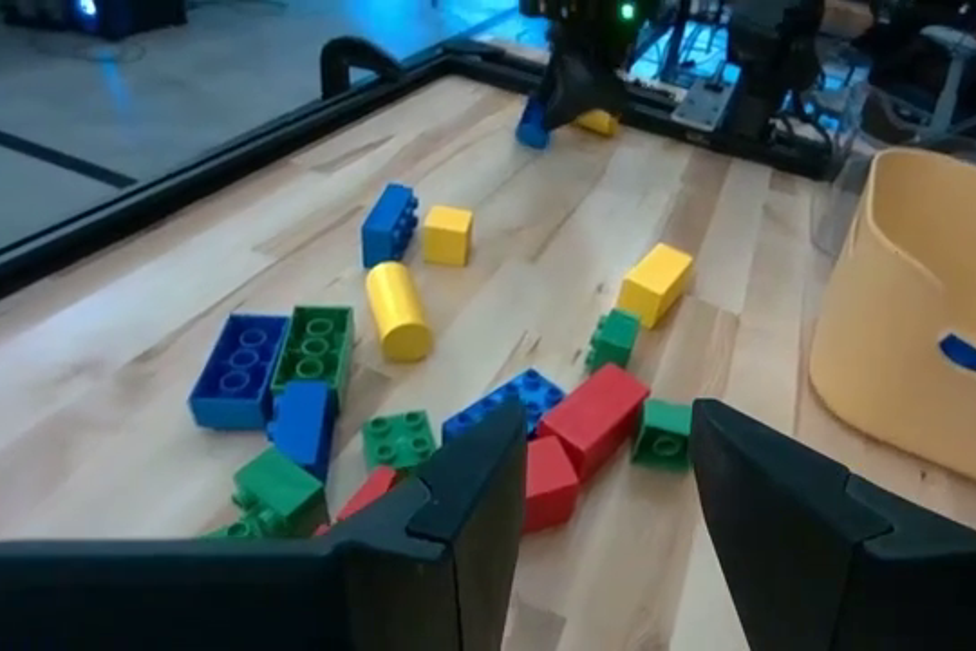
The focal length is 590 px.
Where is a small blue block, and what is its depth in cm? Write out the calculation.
Pixel: (228, 400)
Endpoints: (206, 364), (270, 377)
Apparent span = √((270 − 206)² + (377 − 364)²) = 65 px
True span ≈ 3.1 cm
Depth = focal length × true span / apparent span = 590 × 3.1 / 65 = 28.1 cm
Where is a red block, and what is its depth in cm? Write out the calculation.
Pixel: (593, 422)
Endpoints: (573, 391), (623, 441)
Apparent span = √((623 − 573)² + (441 − 391)²) = 71 px
True span ≈ 3.7 cm
Depth = focal length × true span / apparent span = 590 × 3.7 / 71 = 30.7 cm
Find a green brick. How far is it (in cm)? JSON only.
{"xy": [662, 440], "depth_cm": 30.4}
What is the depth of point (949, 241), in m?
0.417
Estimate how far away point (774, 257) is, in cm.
50.5
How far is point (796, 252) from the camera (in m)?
0.521
